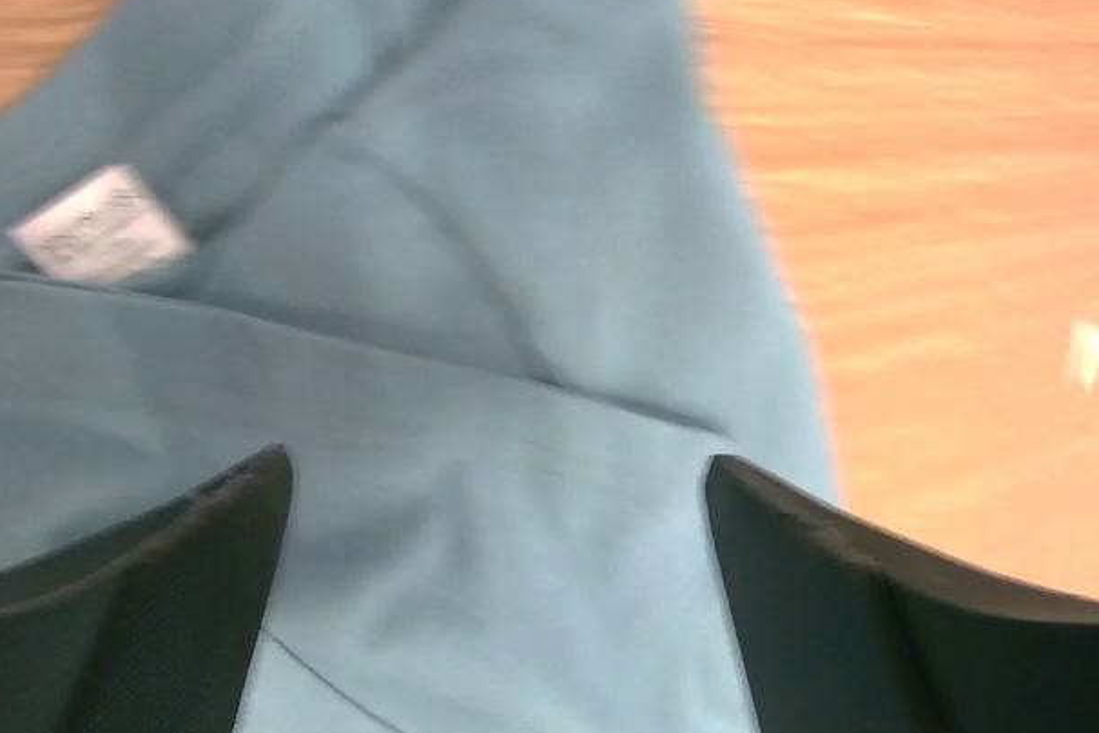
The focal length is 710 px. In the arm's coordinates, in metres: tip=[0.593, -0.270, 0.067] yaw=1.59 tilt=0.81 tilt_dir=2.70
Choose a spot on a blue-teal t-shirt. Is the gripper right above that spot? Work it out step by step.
Blue-teal t-shirt: pixel (479, 282)
Going straight down, the gripper lands at: (440, 418)
Gap right in the image ≈ 0.011 m
Gap up in the image ≈ 0.035 m
Image right, in the arm's axes = (cos(yaw), sin(yaw)) = (cos(1.59), sin(1.59)) = (-0.019, 1.000)
Image up, in the arm's axes = (-sin(yaw), cos(yaw)) = (-1.000, -0.019)
Move = gap right * image right + gap up * image up = 0.011 * (-0.019, 1.000) + 0.035 * (-1.000, -0.019) = (-0.035, 0.010) m
Target = tip + move = (0.593, -0.270) + (-0.035, 0.010) = (0.558, -0.260) m
Distance to move = sqrt((-0.035)^2 + 0.010^2) = 0.036 m
Lined up (within 0.02 m)? 0.036 >= 0.02, so no
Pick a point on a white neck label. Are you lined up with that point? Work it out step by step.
White neck label: pixel (106, 233)
Going straight down, the gripper lands at: (440, 418)
Gap right in the image ≈ -0.071 m
Gap up in the image ≈ 0.046 m
Image right, in the arm's axes = (cos(yaw), sin(yaw)) = (cos(1.59), sin(1.59)) = (-0.019, 1.000)
Image up, in the arm's axes = (-sin(yaw), cos(yaw)) = (-1.000, -0.019)
Move = gap right * image right + gap up * image up = -0.071 * (-0.019, 1.000) + 0.046 * (-1.000, -0.019) = (-0.045, -0.072) m
Target = tip + move = (0.593, -0.270) + (-0.045, -0.072) = (0.548, -0.342) m
Distance to move = sqrt((-0.045)^2 + (-0.072)^2) = 0.085 m
Lined up (within 0.02 m)? 0.085 >= 0.02, so no
